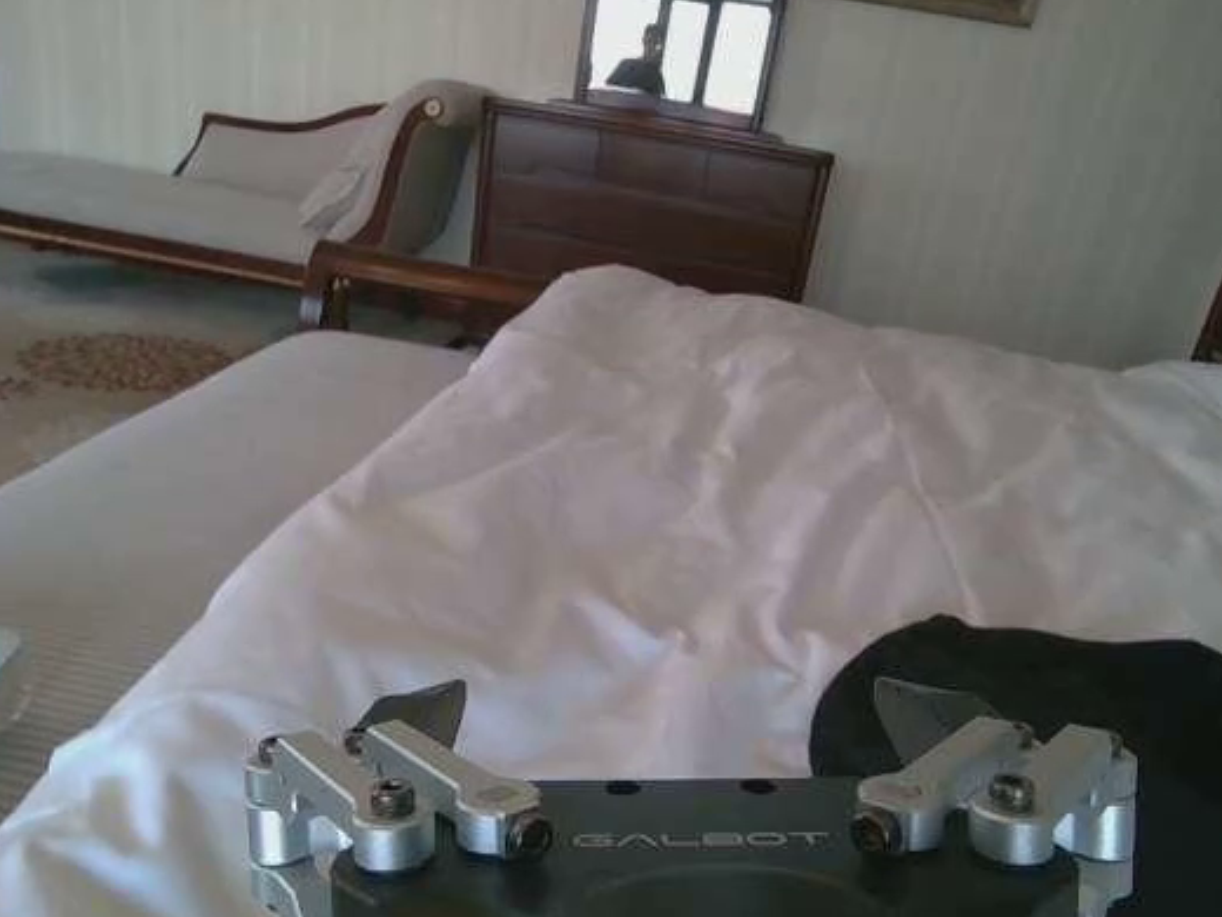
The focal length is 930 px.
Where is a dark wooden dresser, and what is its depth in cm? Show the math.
Location: (715, 210)
Endpoints: (481, 183), (818, 214)
Size in pixels = sqrt((818 - 481)^2 + (214 - 183)^2) = 338 px
Physical size ≈ 111.2 cm
Distance from the camera = focal length * physical size / size in pixels = 930 * 111.2 / 338 = 306.0 cm
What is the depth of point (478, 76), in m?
3.382
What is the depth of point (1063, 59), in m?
3.177
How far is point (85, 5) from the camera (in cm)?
342.4
